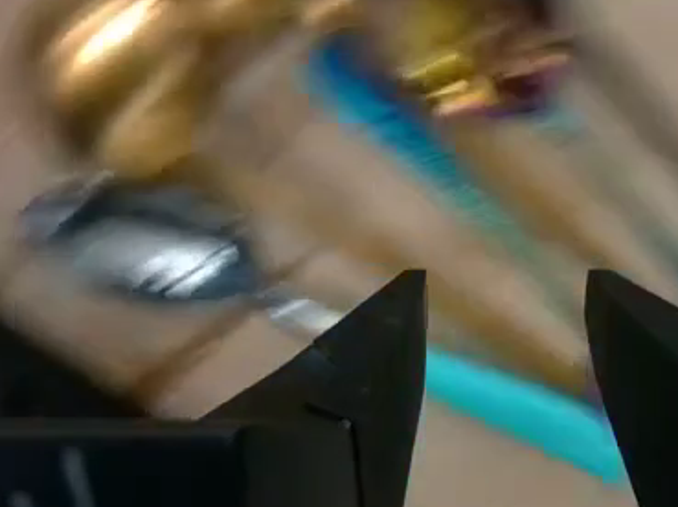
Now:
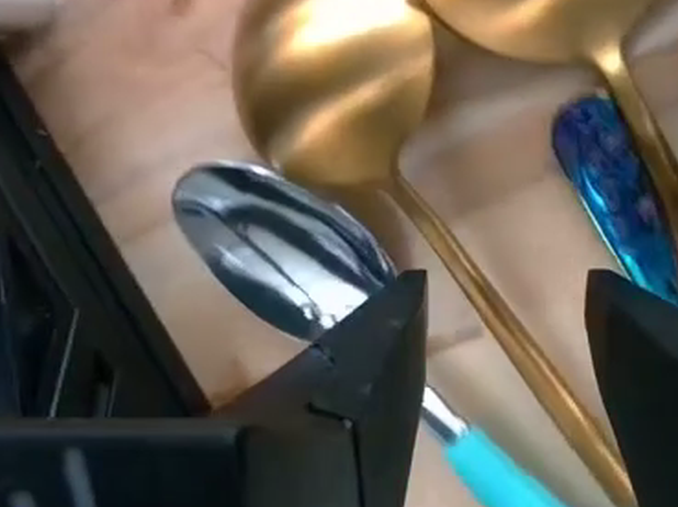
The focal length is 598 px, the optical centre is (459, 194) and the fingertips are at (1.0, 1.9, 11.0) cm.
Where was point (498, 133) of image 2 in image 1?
[265, 90]
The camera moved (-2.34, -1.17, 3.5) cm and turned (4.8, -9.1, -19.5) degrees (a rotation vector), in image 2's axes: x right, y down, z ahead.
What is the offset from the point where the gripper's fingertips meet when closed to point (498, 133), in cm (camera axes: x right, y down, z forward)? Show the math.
In image 1: (265, 90)
Lens distortion: small
Corrected for the turn = (265, 90) rotated by (-4.8, 9.1, 19.5) degrees = (401, 102)
Disparity in x = 401 - 498 = -97 px
Pixels from centre = 401 - 459 = -58 px
Depth = (focal length * move right - pixels from centre * move ahead) / disparity = (598 * (-2.34) - (-58) * 3.5) / (-97) = (-1399.32 - (-203)) / (-97) = -1196.32 / (-97) = 12.3 cm
Right of the camera = (x - centre x) * depth / focal length = (498 - 459) * 12.3 / 598 = 0.8 cm
Down from the camera = (y - centre y) * depth / focal length = (133 - 194) * 12.3 / 598 = -1.3 cm
Offset = (right, down, depth) - fingertips = (0.8, -1.3, 12.3) - (1.0, 1.9, 11.0) = (-0.2, -3.2, 1.3) cm
Is that point where the fingertips would close? no
